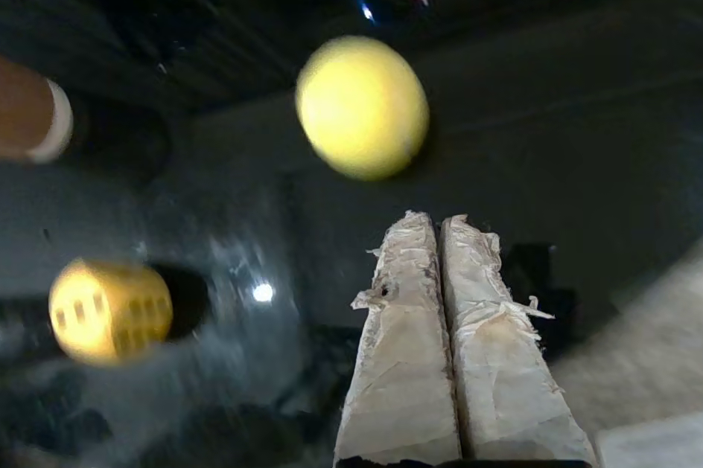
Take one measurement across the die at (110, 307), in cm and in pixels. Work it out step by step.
Real size ≈ 6.4 cm
Edge pixels: (105, 365), (115, 262)
Size in pixels = sqrt((115 - 105)^2 + (365 - 262)^2) = 103 px
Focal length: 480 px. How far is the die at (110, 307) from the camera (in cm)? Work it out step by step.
Distance = focal length * real size / size in pixels = 480 * 6.4 / 103 = 29.8 cm
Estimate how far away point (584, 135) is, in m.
0.26
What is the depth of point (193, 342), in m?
0.33
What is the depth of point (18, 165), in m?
0.38
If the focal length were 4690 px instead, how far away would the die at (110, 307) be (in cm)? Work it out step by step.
Distance = focal length * real size / size in pixels = 4690 * 6.4 / 103 = 291.4 cm
